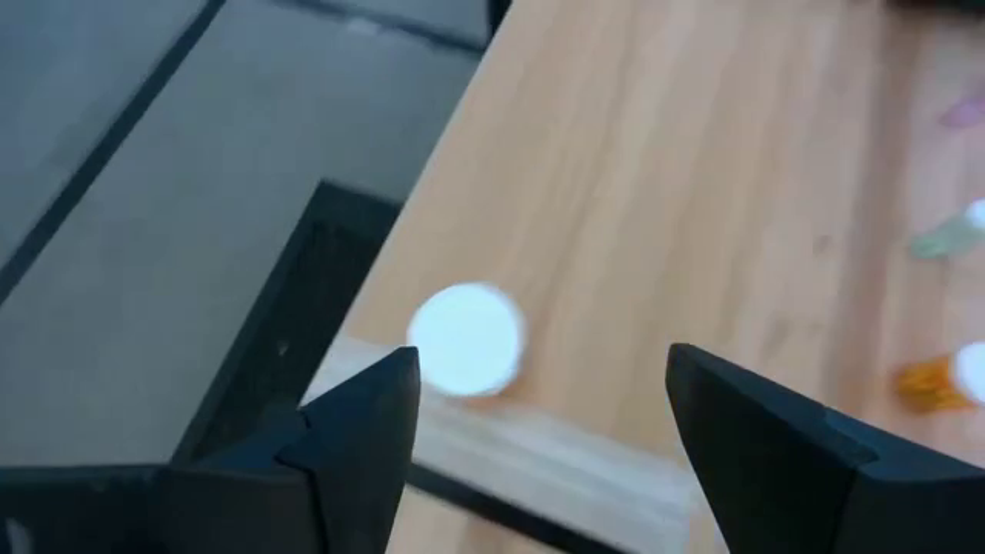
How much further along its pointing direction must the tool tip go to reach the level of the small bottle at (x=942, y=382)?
Roughly 208 millimetres
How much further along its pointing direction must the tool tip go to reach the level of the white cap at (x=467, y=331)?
Roughly 82 millimetres
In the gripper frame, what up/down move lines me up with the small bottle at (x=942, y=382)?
Down 130 millimetres
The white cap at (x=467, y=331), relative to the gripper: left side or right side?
Left
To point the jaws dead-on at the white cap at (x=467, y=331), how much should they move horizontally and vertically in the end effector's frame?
Left 22 millimetres, then down 30 millimetres
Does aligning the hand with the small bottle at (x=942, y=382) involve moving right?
Yes
